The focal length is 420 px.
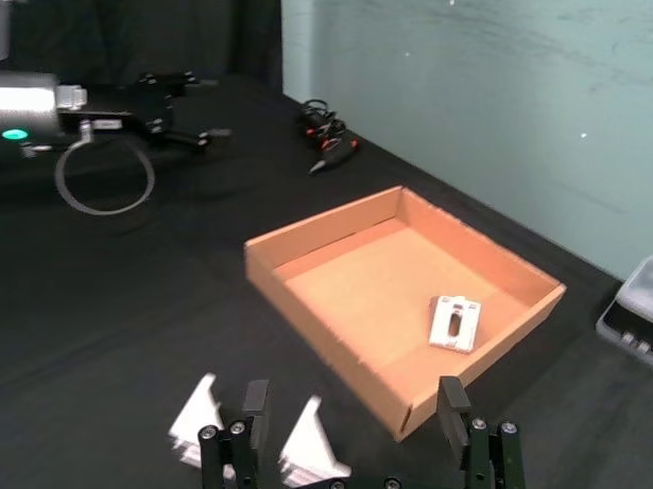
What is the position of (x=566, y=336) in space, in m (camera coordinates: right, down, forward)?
(0.213, 0.082, 0.370)

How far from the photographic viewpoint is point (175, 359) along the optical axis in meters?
0.312

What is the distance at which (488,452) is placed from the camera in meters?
0.126

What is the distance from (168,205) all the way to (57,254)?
0.123m

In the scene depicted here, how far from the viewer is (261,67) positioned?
3.439 feet

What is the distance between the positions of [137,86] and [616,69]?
0.644m

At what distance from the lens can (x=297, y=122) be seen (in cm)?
62.8

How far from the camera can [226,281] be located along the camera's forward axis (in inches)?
15.13

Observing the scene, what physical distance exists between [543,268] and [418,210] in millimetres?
145

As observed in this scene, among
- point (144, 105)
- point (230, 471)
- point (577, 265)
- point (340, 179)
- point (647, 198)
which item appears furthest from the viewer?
point (647, 198)

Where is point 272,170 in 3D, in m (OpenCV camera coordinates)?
(-0.072, -0.099, 0.559)

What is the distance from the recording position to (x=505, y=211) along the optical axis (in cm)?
82.1

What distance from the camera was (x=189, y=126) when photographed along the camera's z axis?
25.38 inches

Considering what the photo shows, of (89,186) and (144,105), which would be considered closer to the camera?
(144,105)

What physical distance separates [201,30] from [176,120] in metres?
0.330

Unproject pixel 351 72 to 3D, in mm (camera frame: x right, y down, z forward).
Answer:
(63, -427, 1035)

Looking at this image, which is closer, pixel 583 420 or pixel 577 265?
pixel 583 420

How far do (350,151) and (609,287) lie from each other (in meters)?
0.358

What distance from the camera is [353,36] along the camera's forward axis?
99.3 centimetres

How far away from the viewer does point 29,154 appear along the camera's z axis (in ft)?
1.330

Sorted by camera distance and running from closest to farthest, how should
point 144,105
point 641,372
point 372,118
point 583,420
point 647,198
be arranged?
1. point 583,420
2. point 641,372
3. point 144,105
4. point 647,198
5. point 372,118

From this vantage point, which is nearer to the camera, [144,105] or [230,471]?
[230,471]

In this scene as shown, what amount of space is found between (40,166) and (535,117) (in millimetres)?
751
